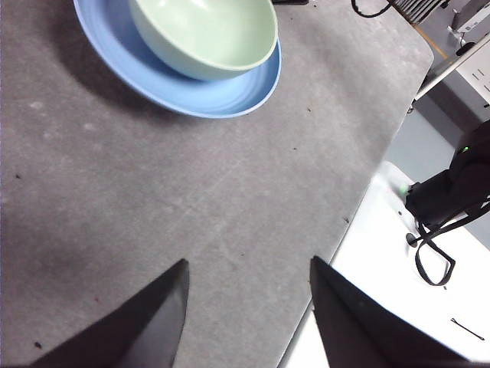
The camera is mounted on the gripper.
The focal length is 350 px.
Drag the blue plate @ (106,19) horizontally toward the nearest side edge of the frame. Which of its sides is at the front, right or left? left
Is the blue plate @ (106,19) neither right of the centre nor in the exact middle of the photo? yes
